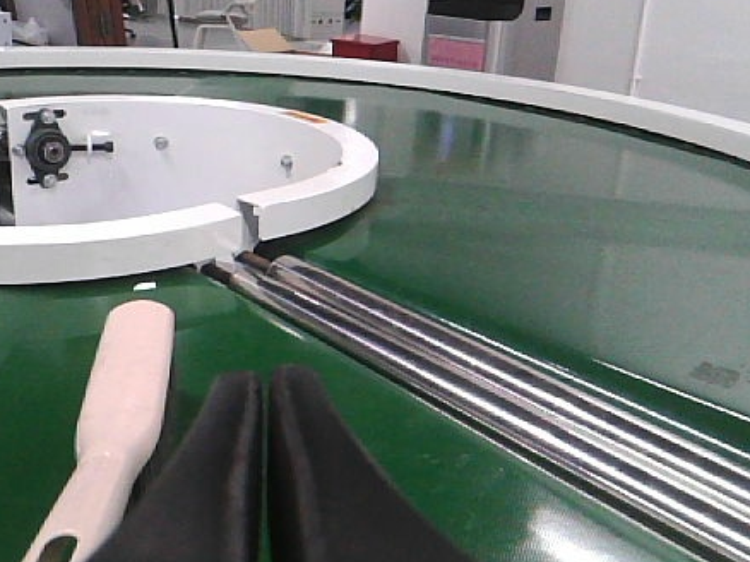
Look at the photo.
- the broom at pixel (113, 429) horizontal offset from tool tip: 0.06 m left
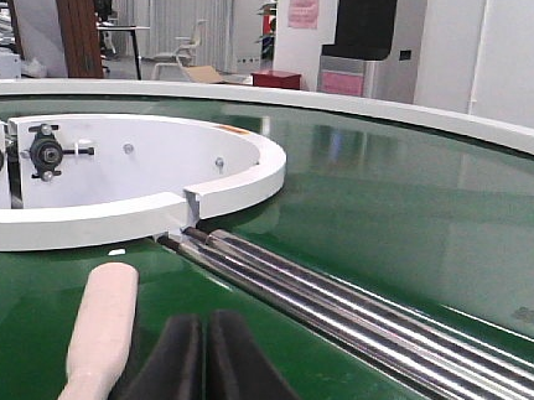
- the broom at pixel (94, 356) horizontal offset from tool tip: 0.06 m left
